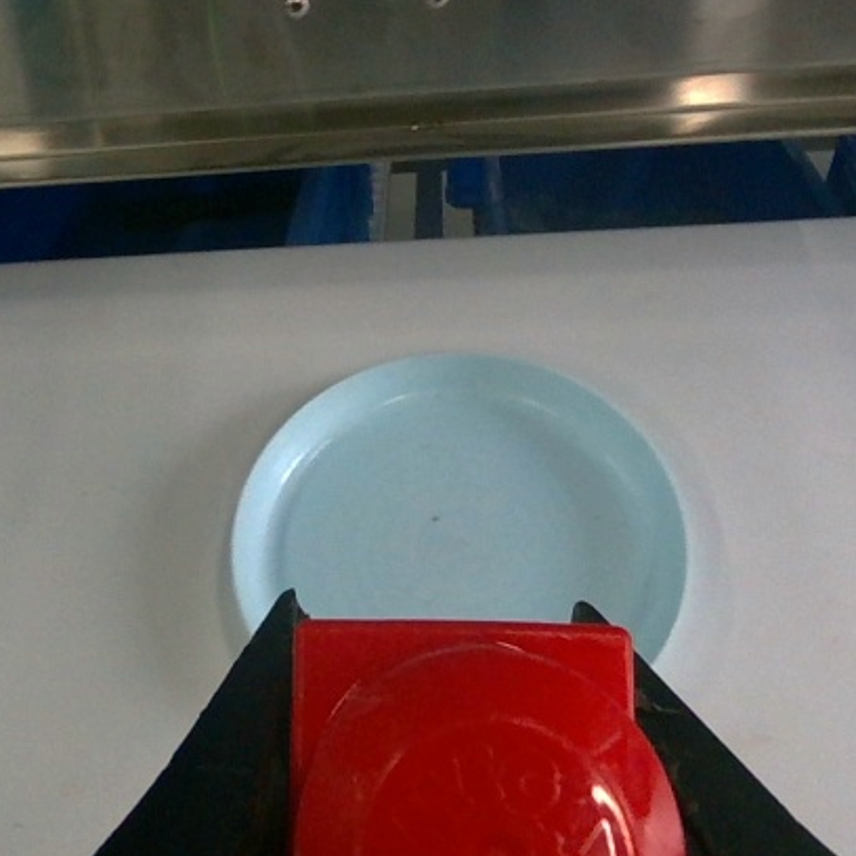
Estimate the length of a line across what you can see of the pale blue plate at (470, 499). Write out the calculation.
Actual span ≈ 17.9 cm
Edge pixels: (245, 486), (682, 513)
Span in the image = √((682 − 245)² + (513 − 486)²) = 438 px
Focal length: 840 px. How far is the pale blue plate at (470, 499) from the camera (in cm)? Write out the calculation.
Distance = focal length × actual span ÷ span in the image = 840 × 17.9 ÷ 438 = 34.3 cm
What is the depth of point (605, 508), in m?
0.351
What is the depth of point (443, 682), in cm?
6.7
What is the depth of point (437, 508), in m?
0.360
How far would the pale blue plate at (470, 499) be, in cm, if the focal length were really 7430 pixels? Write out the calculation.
Distance = focal length × actual span ÷ span in the image = 7430 × 17.9 ÷ 438 = 303.6 cm
